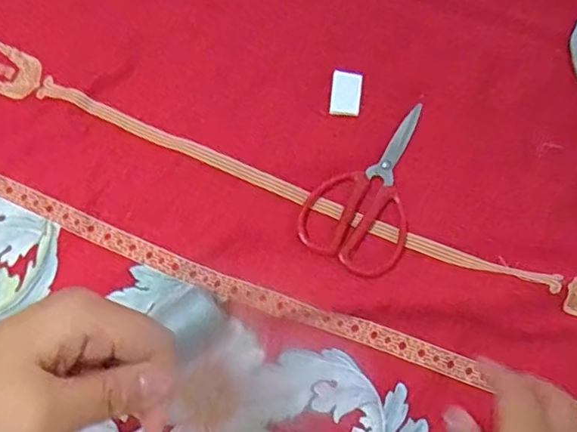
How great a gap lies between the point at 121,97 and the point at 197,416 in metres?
0.26

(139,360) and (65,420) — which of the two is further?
(139,360)

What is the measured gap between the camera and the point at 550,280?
432mm

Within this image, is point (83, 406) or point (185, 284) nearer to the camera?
point (83, 406)

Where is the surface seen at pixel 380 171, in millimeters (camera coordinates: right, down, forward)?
(72, -35, 471)

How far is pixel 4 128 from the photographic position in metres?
0.48

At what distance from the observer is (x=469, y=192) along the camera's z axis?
480mm

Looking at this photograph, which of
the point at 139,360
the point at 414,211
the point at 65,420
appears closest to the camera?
the point at 65,420

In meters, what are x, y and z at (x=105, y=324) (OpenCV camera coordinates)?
(-0.078, 0.047, 0.257)

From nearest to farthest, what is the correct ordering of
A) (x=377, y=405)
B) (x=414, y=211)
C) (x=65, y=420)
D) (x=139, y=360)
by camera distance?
(x=65, y=420)
(x=139, y=360)
(x=377, y=405)
(x=414, y=211)

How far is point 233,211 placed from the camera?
464mm

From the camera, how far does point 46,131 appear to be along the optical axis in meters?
0.47

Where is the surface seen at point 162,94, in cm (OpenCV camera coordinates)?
(-10.3, -9.9, 49.1)

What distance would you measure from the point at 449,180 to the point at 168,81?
24.3 centimetres

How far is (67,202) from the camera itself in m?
0.47

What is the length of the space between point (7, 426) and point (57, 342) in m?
0.04

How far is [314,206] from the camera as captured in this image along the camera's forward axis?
46.4cm

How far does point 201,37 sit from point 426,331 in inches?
11.87

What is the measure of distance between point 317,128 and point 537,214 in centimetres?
18.6

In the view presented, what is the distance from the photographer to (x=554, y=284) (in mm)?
431

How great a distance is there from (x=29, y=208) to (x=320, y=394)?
0.862 feet

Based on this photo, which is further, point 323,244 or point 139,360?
point 323,244

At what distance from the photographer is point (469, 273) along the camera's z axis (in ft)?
1.44
